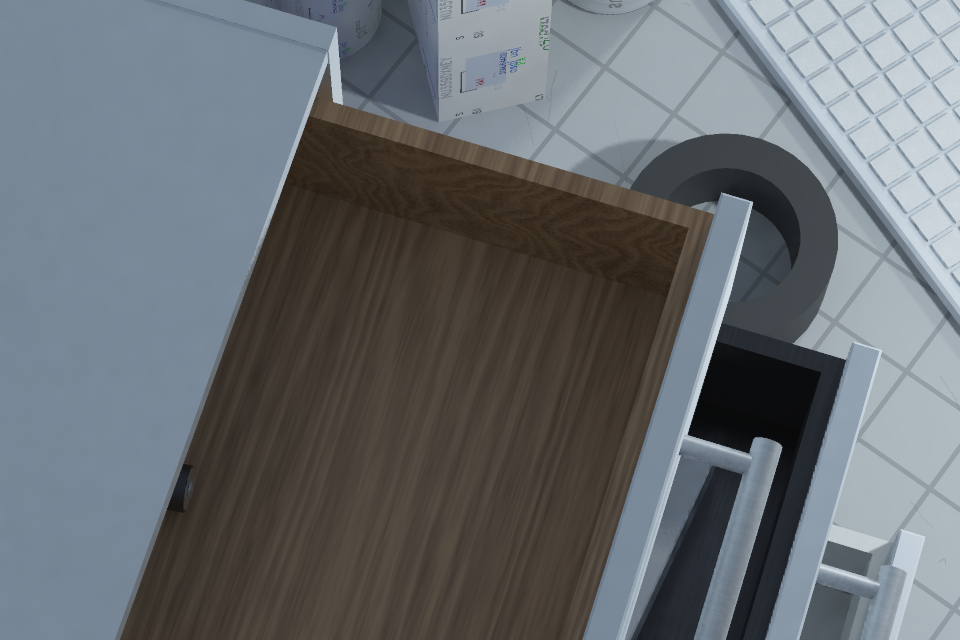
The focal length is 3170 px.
Compare the surface at (346, 357) with the surface at (781, 40): which one is closer to the camera? Format: JSON
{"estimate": "surface at (346, 357)"}

How far is the surface at (833, 78) from me, looking through this camera? I need it in metres. Format: JSON
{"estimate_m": 1.74}

Is the surface at (789, 177) nearer than 3 m to the camera or not? Format: JSON
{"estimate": true}

